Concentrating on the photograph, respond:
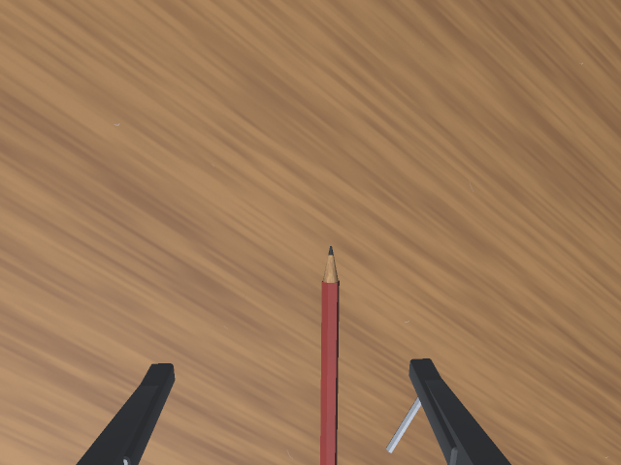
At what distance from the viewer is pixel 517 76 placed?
0.744ft

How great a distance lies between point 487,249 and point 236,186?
0.150 metres

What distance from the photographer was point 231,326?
20.8 cm

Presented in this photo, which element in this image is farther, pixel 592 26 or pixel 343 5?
pixel 592 26

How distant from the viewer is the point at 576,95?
0.775 ft

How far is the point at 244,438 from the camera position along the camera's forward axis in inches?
8.52

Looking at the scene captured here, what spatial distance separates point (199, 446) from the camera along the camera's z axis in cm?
21.2

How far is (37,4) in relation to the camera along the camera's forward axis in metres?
0.175

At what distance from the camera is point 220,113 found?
196 mm

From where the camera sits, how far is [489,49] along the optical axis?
0.222 metres

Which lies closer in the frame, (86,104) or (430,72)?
(86,104)

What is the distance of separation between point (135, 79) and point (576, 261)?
27.2 cm

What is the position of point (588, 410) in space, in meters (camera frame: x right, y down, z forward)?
(0.184, 0.118, 0.264)

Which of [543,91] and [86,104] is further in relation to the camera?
[543,91]

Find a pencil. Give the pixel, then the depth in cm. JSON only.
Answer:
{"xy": [329, 362], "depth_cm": 21.2}

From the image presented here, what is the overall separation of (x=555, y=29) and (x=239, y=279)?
0.228 meters

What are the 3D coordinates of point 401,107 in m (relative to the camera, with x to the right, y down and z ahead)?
(0.049, -0.068, 0.215)

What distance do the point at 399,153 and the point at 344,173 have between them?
0.107 feet
